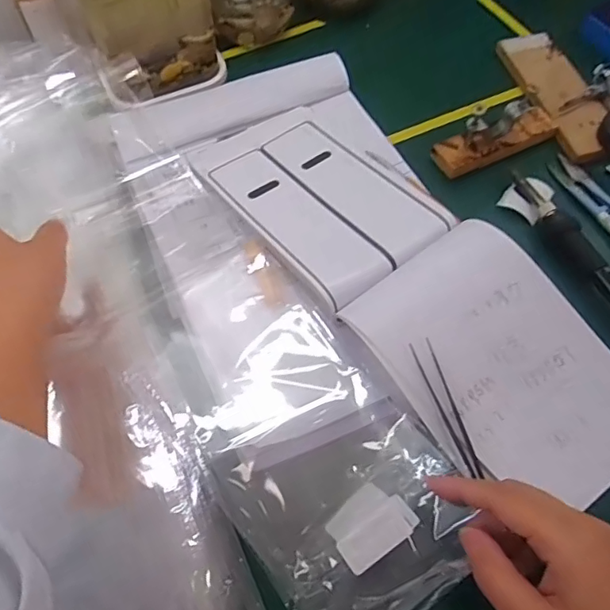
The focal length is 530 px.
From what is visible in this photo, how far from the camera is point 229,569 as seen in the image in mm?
291

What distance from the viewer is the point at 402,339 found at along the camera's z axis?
332mm

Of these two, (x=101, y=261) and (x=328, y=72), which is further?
(x=328, y=72)

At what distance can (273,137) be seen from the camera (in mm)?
465

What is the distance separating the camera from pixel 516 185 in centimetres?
43.9

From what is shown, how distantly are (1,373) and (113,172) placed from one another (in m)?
0.238

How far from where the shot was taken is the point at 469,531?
269 millimetres

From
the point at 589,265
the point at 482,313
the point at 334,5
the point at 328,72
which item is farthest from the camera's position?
the point at 334,5

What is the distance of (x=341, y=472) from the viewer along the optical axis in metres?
0.316

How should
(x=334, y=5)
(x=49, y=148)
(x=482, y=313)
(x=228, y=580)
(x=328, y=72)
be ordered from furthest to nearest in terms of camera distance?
(x=334, y=5) > (x=328, y=72) > (x=49, y=148) > (x=482, y=313) > (x=228, y=580)

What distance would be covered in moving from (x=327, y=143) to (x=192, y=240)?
143 millimetres

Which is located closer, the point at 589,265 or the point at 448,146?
the point at 589,265

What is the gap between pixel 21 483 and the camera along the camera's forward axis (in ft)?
0.737

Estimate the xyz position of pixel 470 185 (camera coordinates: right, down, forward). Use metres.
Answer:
(0.137, -0.098, 0.450)

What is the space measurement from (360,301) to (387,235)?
0.062 meters

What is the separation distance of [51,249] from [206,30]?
270 mm

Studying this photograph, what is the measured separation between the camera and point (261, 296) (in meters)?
0.377

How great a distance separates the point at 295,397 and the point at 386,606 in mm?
126

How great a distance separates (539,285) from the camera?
0.347 m

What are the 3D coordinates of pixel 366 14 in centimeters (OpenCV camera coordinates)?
(6.5, -31.0, 58.6)

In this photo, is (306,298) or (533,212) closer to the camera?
(306,298)

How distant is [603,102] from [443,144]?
0.502ft

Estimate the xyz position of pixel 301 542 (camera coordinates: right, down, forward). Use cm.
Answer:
(-0.2, 13.6, 29.7)
